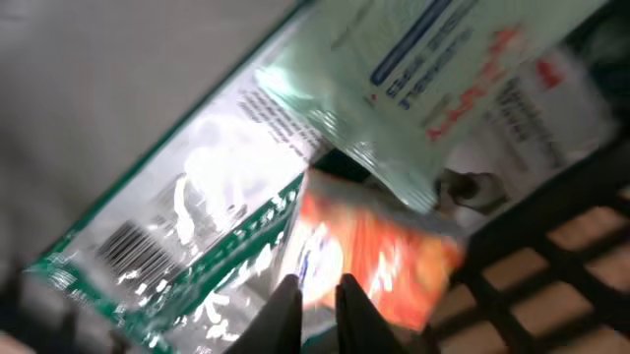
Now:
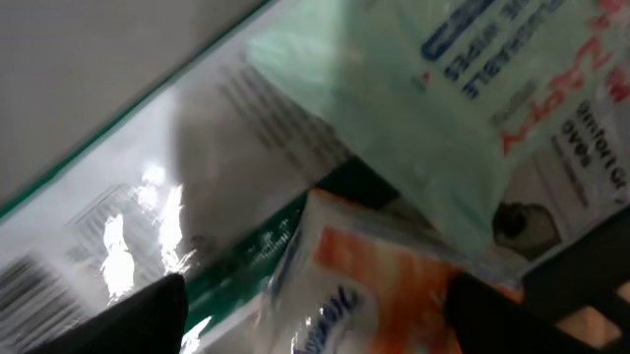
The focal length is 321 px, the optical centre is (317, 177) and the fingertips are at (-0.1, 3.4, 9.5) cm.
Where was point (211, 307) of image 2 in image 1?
[246, 253]
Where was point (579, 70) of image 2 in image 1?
[482, 84]
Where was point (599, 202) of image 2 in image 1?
[538, 168]
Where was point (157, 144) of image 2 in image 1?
[203, 144]
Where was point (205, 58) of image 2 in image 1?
[228, 83]
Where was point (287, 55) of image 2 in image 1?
[283, 84]
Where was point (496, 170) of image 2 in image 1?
[429, 155]
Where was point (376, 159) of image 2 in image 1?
[350, 151]
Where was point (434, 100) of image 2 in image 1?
[381, 112]
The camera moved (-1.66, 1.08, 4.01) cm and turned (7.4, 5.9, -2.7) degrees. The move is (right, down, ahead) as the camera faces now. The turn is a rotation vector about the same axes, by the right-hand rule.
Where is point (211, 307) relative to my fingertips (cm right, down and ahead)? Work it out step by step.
In image 1: (246, 253)
Lens distortion: small, but the shift is too small to rely on once the turn is undone
Depth ≈ 10.8 cm
Right of the camera = (x - centre x) × depth / focal length = (211 - 317) × 10.8 / 321 = -3.6 cm
Down from the camera = (y - centre y) × depth / focal length = (307 - 177) × 10.8 / 321 = 4.4 cm
Offset = (right, down, depth) - fingertips = (-3.6, 4.4, 10.8) - (-0.1, 3.4, 9.5) = (-3.5, 1.0, 1.3) cm
Would closing now pinch that exact spot? maybe
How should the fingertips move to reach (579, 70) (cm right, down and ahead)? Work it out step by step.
In image 1: (482, 84)
Lens distortion: small
Without the rotation = (482, 84) rotated by (-7.4, -5.9, 2.7) degrees = (441, 137)
Parallax in x = 441 - 579 = -138 px
Pixels from centre = 441 - 317 = 124 px
Depth = (focal length × move right - pixels from centre × move ahead) / parallax = (321 × (-1.66) - 124 × 4.01) / (-138) = (-532.86 - 497.24) / (-138) = -1030.1 / (-138) = 7.5 cm
Right of the camera = (x - centre x) × depth / focal length = (579 - 317) × 7.5 / 321 = 6.1 cm
Down from the camera = (y - centre y) × depth / focal length = (70 - 177) × 7.5 / 321 = -2.5 cm
Offset = (right, down, depth) - fingertips = (6.1, -2.5, 7.5) - (-0.1, 3.4, 9.5) = (6.2, -5.9, -2.0) cm
Would closing now pinch that exact spot? no
